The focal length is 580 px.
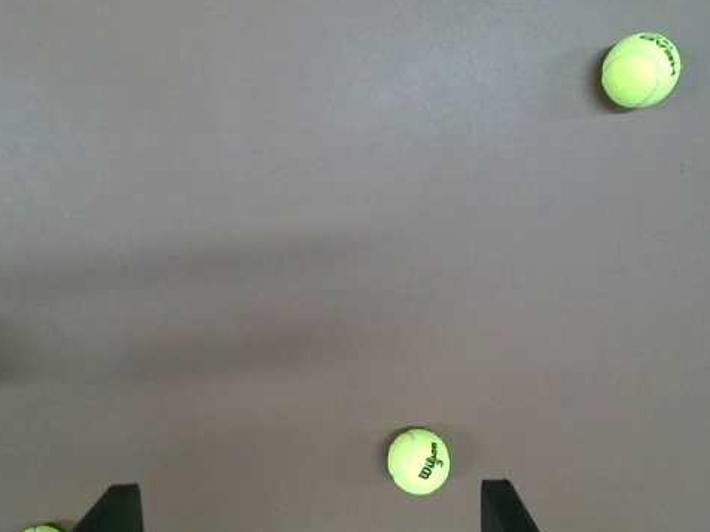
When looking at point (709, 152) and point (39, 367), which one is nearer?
point (709, 152)

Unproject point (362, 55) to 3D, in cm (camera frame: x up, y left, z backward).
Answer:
(20.8, -0.7, -57.5)

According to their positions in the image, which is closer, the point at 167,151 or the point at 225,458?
the point at 167,151

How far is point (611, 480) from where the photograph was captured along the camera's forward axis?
66.8 cm

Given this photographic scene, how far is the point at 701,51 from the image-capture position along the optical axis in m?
0.569

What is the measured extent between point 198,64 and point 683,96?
48.7 centimetres

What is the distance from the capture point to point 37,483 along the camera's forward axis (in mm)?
680

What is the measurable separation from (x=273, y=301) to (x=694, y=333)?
1.520ft

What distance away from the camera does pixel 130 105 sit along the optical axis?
58.8 cm

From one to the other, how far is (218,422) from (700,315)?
0.551m

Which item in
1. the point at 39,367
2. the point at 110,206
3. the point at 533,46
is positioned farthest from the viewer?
the point at 39,367

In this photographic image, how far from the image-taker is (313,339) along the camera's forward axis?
0.638 meters

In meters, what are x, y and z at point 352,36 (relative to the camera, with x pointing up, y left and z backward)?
(0.226, 0.003, -0.572)

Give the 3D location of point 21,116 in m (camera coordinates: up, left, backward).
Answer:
(0.154, 0.345, -0.592)

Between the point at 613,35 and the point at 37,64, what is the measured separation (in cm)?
57.6

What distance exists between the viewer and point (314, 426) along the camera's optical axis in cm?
66.0

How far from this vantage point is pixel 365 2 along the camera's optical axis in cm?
56.5

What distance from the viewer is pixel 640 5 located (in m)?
0.561

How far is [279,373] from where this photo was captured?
64.7cm

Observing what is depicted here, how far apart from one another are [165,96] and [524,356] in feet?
1.547

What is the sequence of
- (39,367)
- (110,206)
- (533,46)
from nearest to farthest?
(533,46)
(110,206)
(39,367)

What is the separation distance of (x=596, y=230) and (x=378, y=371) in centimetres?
27.8

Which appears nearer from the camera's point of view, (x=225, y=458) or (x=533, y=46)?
(x=533, y=46)
